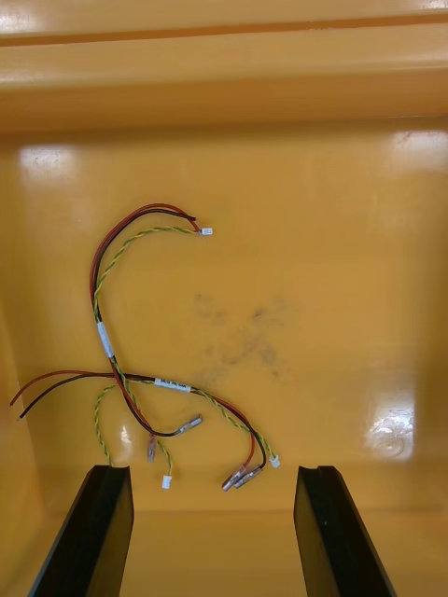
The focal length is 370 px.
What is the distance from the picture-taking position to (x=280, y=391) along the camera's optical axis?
0.241 meters

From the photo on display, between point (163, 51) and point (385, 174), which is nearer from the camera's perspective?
point (163, 51)

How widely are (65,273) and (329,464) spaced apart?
8.60 inches

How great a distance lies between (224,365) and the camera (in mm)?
237

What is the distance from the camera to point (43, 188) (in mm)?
209

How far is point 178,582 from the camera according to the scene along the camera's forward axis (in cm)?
22.9

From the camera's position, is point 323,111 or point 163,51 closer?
point 163,51

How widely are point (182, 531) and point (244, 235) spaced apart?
0.693 ft

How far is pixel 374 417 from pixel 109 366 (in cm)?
17.9

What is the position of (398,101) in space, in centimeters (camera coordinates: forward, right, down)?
(16.9, 8.5, -9.2)

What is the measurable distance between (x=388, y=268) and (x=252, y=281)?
0.267 ft

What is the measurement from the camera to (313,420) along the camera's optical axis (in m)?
0.247

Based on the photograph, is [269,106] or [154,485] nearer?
[269,106]

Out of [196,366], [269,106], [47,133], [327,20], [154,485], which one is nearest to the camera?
[327,20]

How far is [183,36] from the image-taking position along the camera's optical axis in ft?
0.435

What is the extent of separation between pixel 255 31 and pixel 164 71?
3.6 cm

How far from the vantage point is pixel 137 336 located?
0.763 feet

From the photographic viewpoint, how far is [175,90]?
0.471 feet

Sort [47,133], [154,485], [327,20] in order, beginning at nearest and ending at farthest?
[327,20] < [47,133] < [154,485]

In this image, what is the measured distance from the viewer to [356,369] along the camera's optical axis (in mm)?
237

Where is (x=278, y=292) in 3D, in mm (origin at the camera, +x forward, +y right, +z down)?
(223, 38, -3)

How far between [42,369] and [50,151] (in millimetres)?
136

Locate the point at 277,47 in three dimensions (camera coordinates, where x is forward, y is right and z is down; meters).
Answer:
(0.132, 0.022, -0.091)
